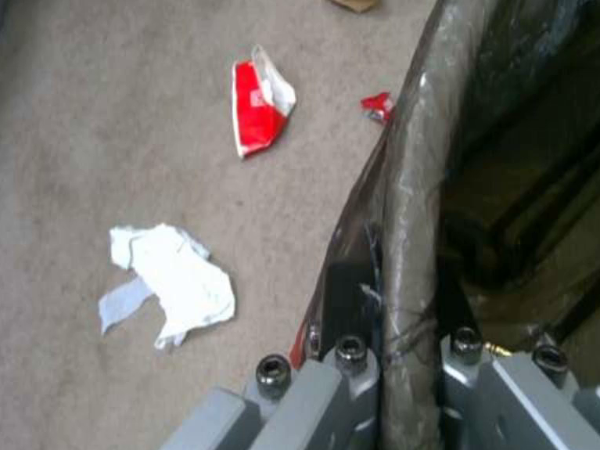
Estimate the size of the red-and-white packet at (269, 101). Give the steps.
Real size ≈ 10.5 cm
Edges: (232, 101), (295, 101)
Size in the image = 295 - 232 = 63 px
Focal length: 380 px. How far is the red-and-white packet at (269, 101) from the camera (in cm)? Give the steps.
Depth = focal length × real size / size in the image = 380 × 10.5 / 63 = 63.3 cm
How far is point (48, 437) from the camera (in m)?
0.480
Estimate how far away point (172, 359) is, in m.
0.504
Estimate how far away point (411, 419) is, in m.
0.101
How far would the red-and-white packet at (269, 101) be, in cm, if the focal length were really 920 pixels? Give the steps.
Depth = focal length × real size / size in the image = 920 × 10.5 / 63 = 153.3 cm
